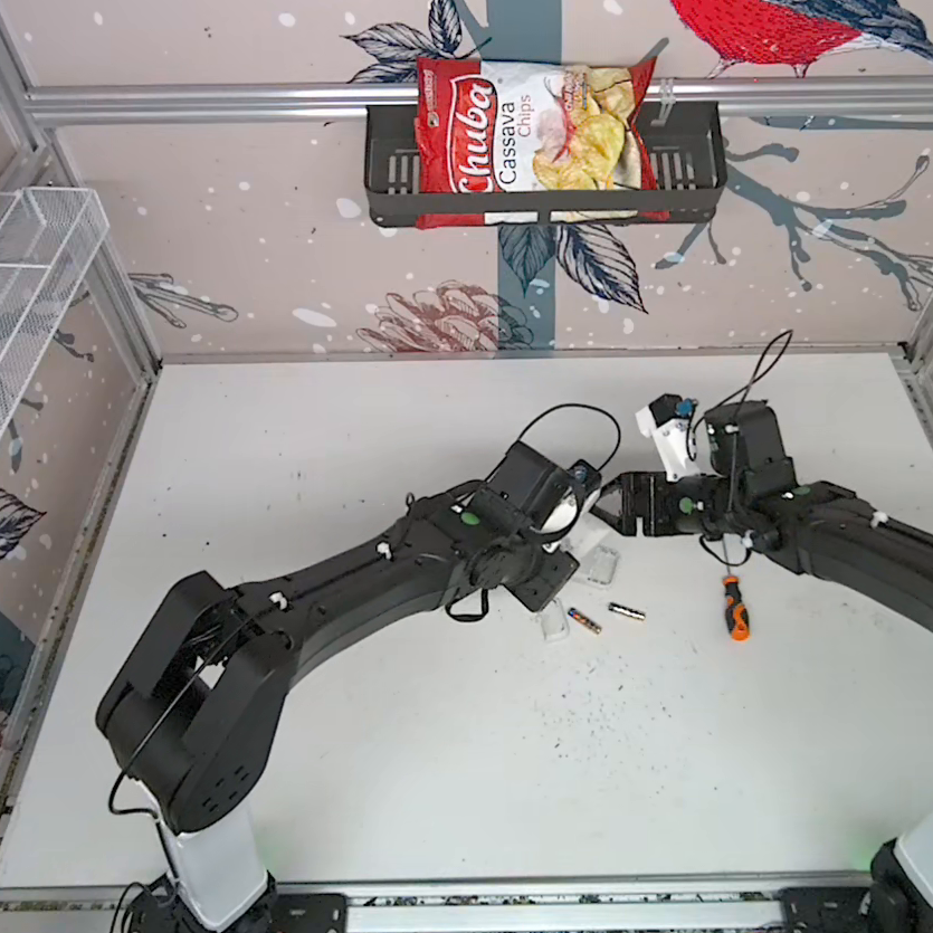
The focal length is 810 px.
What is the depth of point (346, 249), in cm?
112.8
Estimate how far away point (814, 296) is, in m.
1.210
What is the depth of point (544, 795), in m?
0.836
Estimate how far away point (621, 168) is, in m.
0.885
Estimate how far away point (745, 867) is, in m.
0.792
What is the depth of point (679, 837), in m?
0.816
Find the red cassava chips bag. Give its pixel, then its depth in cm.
(484, 124), 88.5 cm
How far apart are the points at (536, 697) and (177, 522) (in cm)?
52.1
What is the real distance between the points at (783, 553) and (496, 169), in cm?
49.8
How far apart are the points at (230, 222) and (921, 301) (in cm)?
100.6
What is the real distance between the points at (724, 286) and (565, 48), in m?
0.432
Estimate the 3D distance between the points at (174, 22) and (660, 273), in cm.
69.8
